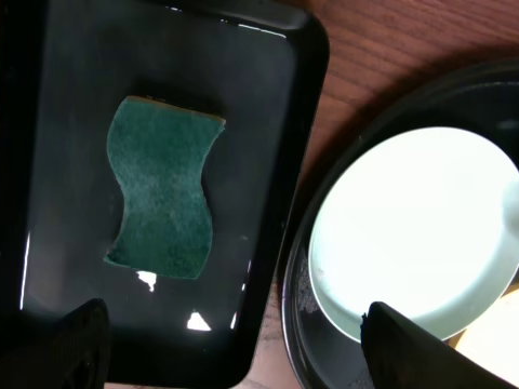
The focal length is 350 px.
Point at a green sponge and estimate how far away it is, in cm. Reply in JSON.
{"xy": [161, 136], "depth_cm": 22.2}
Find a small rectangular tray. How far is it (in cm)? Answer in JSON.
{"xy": [89, 52], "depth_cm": 23.1}
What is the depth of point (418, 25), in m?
0.258
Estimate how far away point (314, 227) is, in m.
0.262
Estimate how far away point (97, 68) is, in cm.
23.4
